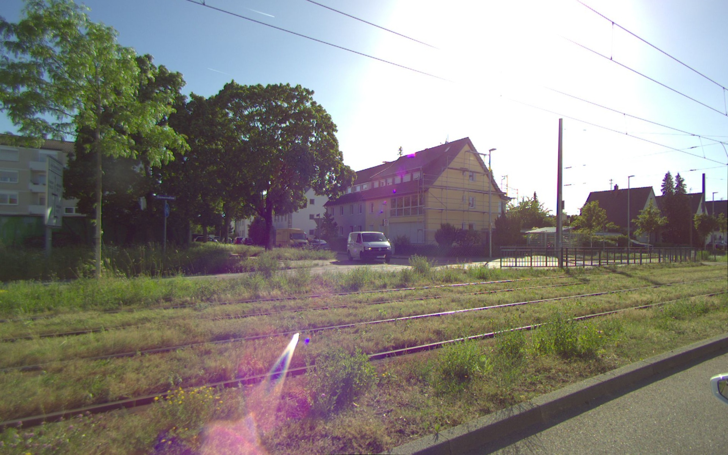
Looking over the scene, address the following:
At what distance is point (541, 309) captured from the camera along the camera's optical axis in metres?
7.12

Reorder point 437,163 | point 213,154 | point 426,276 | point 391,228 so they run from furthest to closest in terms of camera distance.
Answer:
point 391,228
point 437,163
point 213,154
point 426,276

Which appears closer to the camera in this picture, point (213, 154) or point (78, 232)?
point (213, 154)

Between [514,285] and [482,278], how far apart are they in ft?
5.78

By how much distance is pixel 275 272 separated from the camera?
1107 centimetres

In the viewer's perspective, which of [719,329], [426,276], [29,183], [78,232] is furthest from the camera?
[29,183]

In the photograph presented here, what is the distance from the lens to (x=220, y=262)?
16011mm

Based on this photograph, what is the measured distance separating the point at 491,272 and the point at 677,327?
8.11 meters

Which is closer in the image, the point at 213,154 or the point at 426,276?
the point at 426,276

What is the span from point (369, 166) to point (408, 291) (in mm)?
46938

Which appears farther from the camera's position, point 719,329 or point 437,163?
point 437,163

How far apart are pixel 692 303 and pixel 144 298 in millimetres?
10935

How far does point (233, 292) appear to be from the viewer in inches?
344

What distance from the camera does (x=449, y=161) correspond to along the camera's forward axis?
3887 centimetres

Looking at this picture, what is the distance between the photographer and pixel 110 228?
23.7 meters

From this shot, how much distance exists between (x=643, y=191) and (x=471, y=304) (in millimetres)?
64297

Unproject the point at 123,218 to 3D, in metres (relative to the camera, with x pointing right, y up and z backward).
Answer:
(-15.70, 0.75, -24.13)

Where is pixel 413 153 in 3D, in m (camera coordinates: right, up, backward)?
(5.82, 9.12, -46.03)

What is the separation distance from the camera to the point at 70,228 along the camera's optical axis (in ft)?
74.3

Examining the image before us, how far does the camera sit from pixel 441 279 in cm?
1200

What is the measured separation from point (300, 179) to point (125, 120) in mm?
15608

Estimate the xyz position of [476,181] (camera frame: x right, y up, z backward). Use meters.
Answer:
(12.06, 5.17, -40.97)

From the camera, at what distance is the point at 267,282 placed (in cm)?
983
